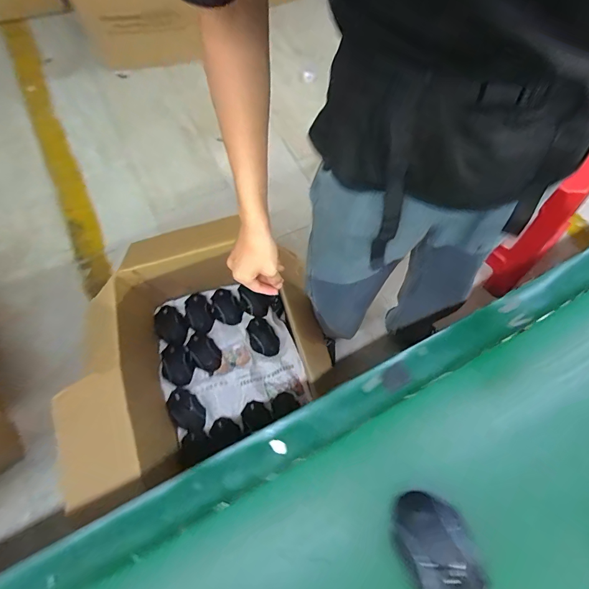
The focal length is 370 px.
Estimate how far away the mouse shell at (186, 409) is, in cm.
94.3
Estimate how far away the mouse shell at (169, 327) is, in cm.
100.7
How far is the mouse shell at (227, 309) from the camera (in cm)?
105.9
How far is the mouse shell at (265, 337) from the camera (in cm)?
105.5
